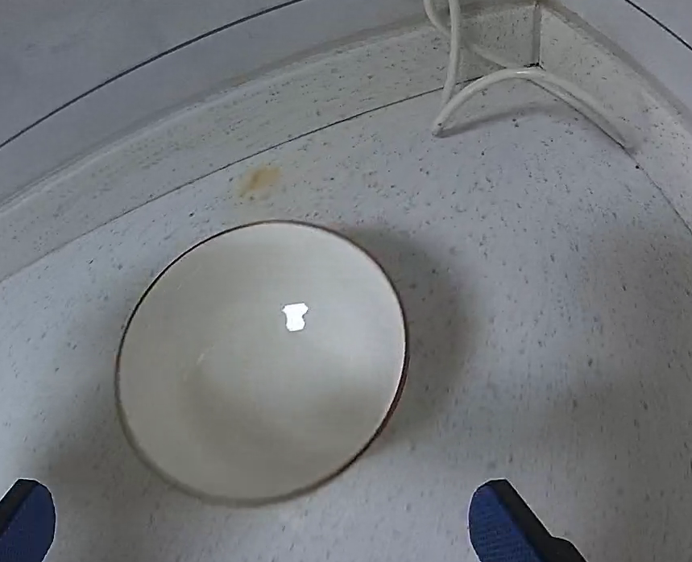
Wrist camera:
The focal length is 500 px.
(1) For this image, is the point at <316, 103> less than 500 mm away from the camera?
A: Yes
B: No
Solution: A
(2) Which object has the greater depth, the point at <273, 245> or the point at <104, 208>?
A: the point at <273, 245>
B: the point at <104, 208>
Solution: B
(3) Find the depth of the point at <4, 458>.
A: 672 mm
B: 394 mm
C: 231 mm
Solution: C
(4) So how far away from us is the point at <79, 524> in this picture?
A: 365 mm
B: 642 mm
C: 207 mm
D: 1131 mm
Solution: C
